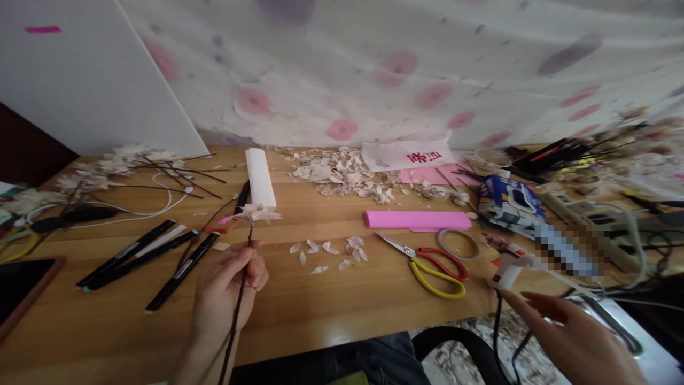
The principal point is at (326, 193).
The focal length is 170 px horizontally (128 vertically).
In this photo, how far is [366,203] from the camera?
1.388ft

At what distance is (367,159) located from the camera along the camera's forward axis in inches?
21.19

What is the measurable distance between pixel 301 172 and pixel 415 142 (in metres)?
0.362

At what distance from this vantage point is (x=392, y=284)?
0.307m

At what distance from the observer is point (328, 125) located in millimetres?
497

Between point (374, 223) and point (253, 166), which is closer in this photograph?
point (374, 223)

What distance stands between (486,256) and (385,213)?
242 millimetres

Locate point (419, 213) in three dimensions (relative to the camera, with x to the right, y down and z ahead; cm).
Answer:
(21.8, 6.2, 39.4)

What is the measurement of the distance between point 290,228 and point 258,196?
11.7 cm

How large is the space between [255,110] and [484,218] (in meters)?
0.678

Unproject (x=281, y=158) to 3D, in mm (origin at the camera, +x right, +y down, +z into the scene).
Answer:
(-135, -138, 502)

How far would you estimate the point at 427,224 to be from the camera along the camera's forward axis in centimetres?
39.6

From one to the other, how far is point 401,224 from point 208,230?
0.407 metres

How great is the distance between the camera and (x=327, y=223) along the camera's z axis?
1.215ft

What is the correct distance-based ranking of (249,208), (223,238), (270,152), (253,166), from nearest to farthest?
(249,208) < (223,238) < (253,166) < (270,152)

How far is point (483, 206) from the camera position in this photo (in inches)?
17.11

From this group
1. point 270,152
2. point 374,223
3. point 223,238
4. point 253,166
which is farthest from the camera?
point 270,152

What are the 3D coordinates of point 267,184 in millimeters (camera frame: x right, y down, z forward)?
(-143, -29, 407)

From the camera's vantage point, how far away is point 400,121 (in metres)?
0.514

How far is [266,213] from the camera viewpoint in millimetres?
214

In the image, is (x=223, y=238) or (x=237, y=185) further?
(x=237, y=185)

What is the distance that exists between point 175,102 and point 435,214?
2.111 ft
